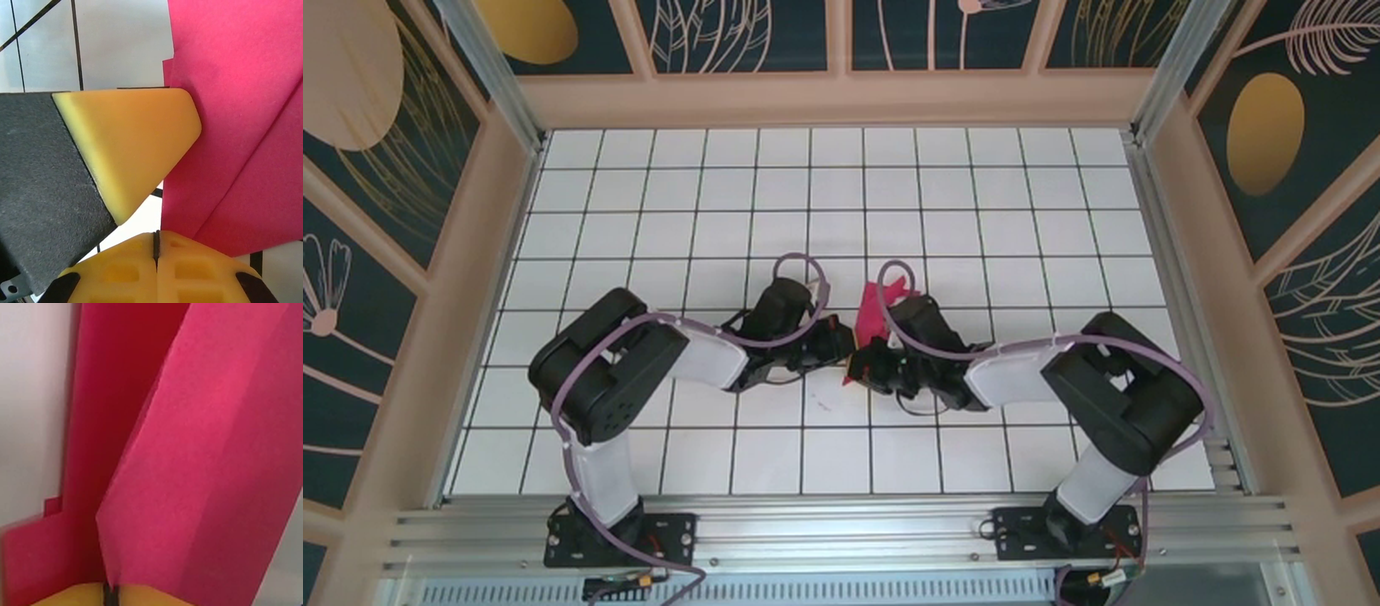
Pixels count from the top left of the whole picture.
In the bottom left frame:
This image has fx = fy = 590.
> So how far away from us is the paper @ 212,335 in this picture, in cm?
Around 11 centimeters.
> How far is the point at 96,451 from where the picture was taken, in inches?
Around 4 inches.
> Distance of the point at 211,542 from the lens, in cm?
Around 13 centimeters.
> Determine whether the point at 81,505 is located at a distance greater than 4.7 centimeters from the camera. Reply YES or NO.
YES.
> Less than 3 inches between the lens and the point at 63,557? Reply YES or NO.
NO.
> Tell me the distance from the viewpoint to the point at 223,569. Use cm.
Around 13 centimeters.
